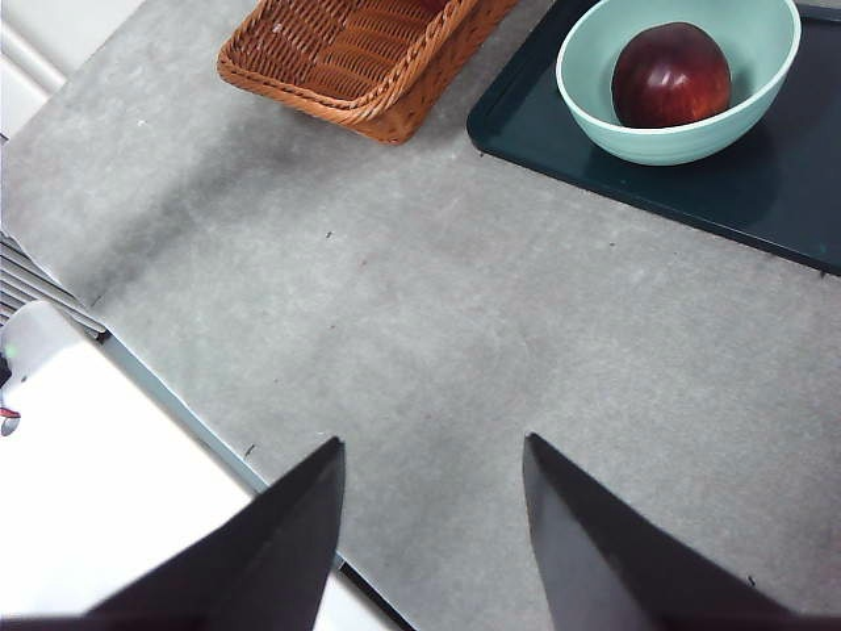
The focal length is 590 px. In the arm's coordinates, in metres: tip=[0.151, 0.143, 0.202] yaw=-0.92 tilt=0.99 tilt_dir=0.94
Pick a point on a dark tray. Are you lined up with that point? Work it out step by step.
Dark tray: at (766, 193)
Going straight down, the gripper lands at: (591, 580)
Offset right in the image ≈ 0.118 m
Offset up in the image ≈ 0.183 m
Image right, in the arm's axes = (cos(yaw), sin(yaw)) = (cos(-0.92), sin(-0.92)) = (0.606, -0.796)
Image up, in the arm's axes = (-sin(yaw), cos(yaw)) = (0.796, 0.606)
Move = offset right * image right + offset up * image up = 0.118 * (0.606, -0.796) + 0.183 * (0.796, 0.606) = (0.217, 0.017) m
New position = tip + move = (0.151, 0.143) + (0.217, 0.017) = (0.368, 0.160) m
Distance to move = sqrt(0.217^2 + 0.017^2) = 0.218 m
Lined up (within 0.02 m)? 0.218 >= 0.02, so no
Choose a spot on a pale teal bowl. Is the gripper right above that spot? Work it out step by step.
Pale teal bowl: at (757, 32)
Going straight down, the gripper lands at: (591, 580)
Offset right in the image ≈ 0.133 m
Offset up in the image ≈ 0.263 m
Image right, in the arm's axes = (cos(yaw), sin(yaw)) = (cos(-0.92), sin(-0.92)) = (0.606, -0.796)
Image up, in the arm's axes = (-sin(yaw), cos(yaw)) = (0.796, 0.606)
Move = offset right * image right + offset up * image up = 0.133 * (0.606, -0.796) + 0.263 * (0.796, 0.606) = (0.290, 0.054) m
New position = tip + move = (0.151, 0.143) + (0.290, 0.054) = (0.441, 0.197) m
Distance to move = sqrt(0.290^2 + 0.054^2) = 0.295 m
Lined up (within 0.02 m)? 0.295 >= 0.02, so no
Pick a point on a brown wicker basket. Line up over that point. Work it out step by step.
Brown wicker basket: at (365, 66)
Going straight down, the gripper lands at: (591, 580)
Offset right in the image ≈ -0.125 m
Offset up in the image ≈ 0.391 m
Image right, in the arm's axes = (cos(yaw), sin(yaw)) = (cos(-0.92), sin(-0.92)) = (0.606, -0.796)
Image up, in the arm's axes = (-sin(yaw), cos(yaw)) = (0.796, 0.606)
Move = offset right * image right + offset up * image up = -0.125 * (0.606, -0.796) + 0.391 * (0.796, 0.606) = (0.235, 0.336) m
New position = tip + move = (0.151, 0.143) + (0.235, 0.336) = (0.386, 0.479) m
Distance to move = sqrt(0.235^2 + 0.336^2) = 0.410 m
Already lined up (within 0.02 m)? 0.410 >= 0.02, so no
